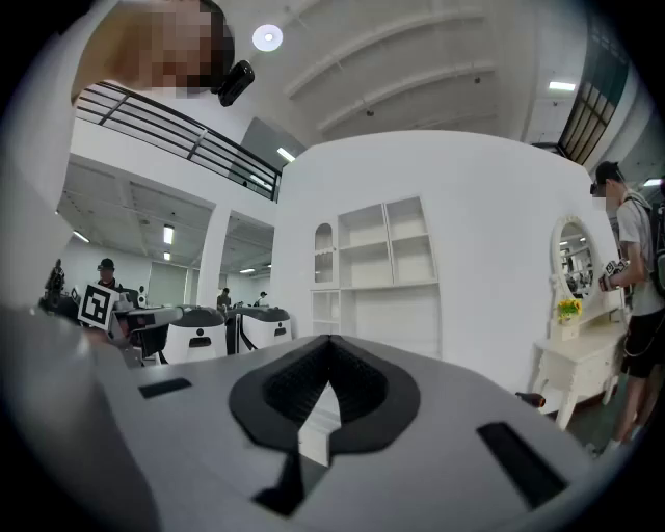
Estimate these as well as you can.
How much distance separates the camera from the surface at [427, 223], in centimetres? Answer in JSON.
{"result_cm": 94.6}

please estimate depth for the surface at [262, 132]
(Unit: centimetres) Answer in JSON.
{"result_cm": 327.7}

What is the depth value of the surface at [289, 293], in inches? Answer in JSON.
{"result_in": 75.5}

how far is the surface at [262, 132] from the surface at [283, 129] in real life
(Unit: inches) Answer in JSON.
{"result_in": 27.8}

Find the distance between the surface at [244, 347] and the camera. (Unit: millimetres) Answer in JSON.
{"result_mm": 1305}

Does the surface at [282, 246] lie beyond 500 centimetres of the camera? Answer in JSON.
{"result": false}

